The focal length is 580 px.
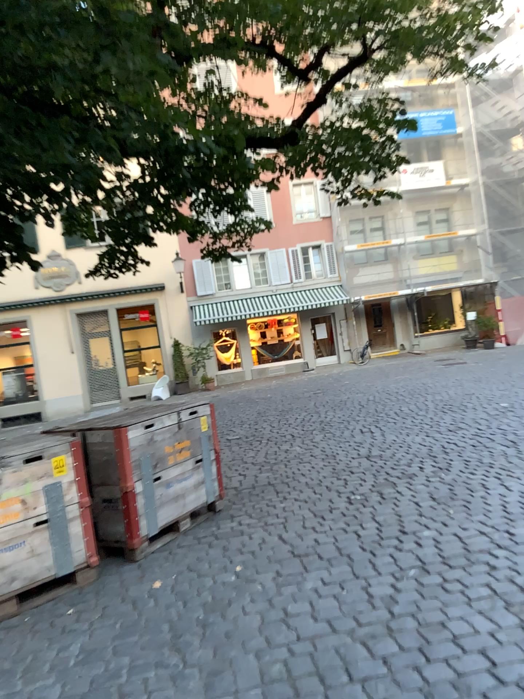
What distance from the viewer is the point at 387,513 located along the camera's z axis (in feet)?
14.1

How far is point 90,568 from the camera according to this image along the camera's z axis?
382 cm

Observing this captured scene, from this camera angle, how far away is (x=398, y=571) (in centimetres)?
333

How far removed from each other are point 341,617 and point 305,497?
208 centimetres

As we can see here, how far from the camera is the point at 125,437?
13.6 ft

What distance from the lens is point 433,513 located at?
13.7 ft

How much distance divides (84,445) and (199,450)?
1.09m

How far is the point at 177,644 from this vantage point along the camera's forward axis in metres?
2.80

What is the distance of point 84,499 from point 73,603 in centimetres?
64

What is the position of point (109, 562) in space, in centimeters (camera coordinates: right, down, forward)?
(-106, 155, 404)

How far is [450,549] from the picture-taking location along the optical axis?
11.6 ft

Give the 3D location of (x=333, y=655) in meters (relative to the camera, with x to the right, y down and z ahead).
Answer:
(0.32, 1.37, 2.53)

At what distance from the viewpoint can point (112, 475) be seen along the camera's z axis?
13.6 feet

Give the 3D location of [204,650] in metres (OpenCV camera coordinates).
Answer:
(-0.26, 1.45, 2.72)

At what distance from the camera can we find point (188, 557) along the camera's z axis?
3.95 meters

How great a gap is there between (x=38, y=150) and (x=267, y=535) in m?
3.19
